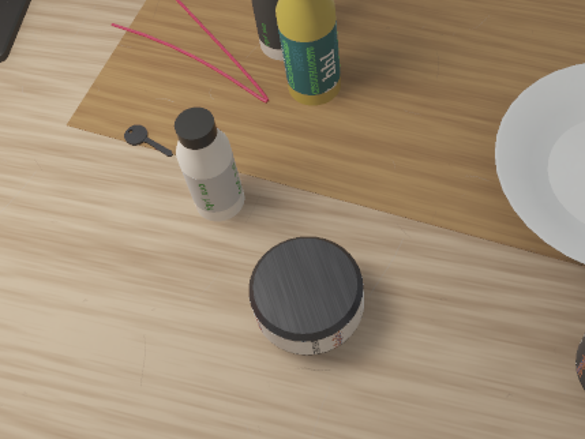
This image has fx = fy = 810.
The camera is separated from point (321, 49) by 66.6 centimeters.
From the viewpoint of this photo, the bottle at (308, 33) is 64.6 centimeters away.
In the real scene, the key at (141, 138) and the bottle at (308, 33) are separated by 18.5 centimeters, point to point.
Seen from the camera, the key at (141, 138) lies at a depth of 72.4 centimeters.
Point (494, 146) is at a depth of 68.5 centimeters.
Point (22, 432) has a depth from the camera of 60.3 centimeters.
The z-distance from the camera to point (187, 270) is 65.7 centimeters.
